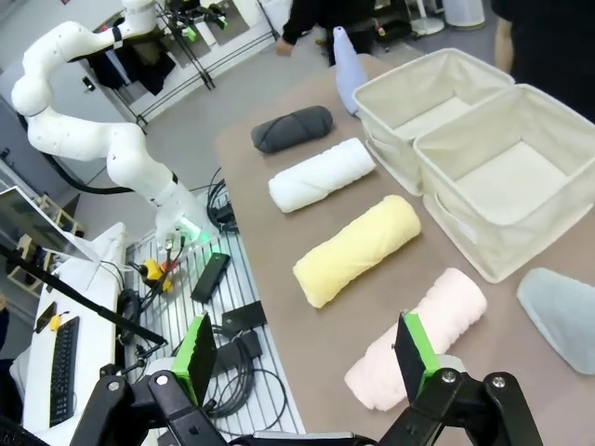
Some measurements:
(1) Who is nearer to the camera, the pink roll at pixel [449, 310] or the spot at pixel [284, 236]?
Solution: the pink roll at pixel [449, 310]
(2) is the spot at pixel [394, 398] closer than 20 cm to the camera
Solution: no
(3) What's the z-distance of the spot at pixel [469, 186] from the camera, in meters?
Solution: 0.572 m
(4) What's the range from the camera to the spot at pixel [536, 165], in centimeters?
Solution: 52.8 cm
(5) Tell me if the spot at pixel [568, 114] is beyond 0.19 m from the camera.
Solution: yes
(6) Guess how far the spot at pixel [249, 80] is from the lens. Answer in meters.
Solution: 3.486 m
